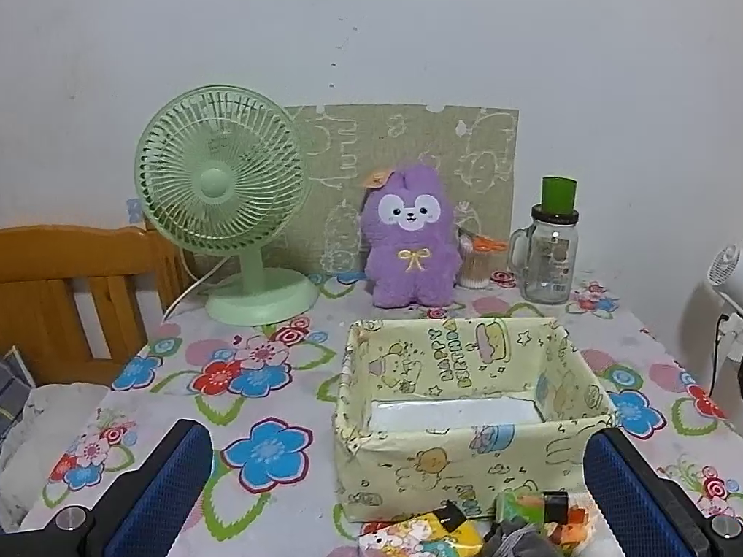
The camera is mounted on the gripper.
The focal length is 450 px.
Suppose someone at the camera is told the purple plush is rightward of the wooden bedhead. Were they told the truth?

Yes.

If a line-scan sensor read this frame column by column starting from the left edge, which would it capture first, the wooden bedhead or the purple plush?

The wooden bedhead.

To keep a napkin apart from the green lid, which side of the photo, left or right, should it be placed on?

Left.

